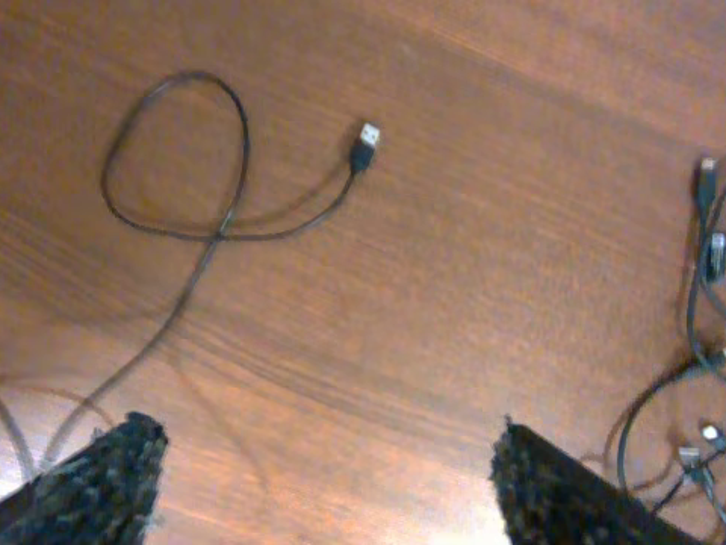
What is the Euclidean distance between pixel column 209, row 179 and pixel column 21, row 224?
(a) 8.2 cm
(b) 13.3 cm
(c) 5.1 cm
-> (b) 13.3 cm
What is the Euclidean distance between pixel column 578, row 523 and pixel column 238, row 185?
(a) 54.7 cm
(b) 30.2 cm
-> (b) 30.2 cm
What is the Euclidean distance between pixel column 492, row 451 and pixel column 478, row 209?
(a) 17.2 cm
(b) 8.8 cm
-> (a) 17.2 cm
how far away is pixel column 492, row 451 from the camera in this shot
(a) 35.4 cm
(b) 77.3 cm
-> (a) 35.4 cm
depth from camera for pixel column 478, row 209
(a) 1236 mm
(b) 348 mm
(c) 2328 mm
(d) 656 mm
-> (b) 348 mm
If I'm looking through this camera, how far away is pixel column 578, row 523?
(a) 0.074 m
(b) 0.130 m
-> (a) 0.074 m
